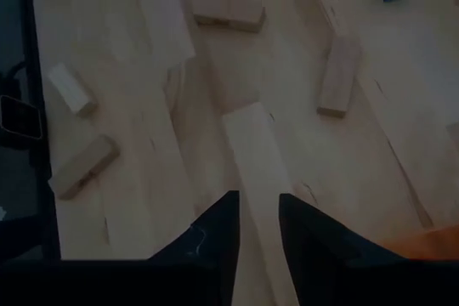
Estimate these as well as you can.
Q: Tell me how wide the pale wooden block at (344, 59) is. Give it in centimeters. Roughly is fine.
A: ~3 centimetres
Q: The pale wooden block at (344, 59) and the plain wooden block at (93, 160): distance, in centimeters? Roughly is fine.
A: ~26 centimetres
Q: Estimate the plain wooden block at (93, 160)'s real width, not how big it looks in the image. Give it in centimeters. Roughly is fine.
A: ~3 centimetres
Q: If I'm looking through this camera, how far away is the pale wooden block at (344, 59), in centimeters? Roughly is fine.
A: ~25 centimetres
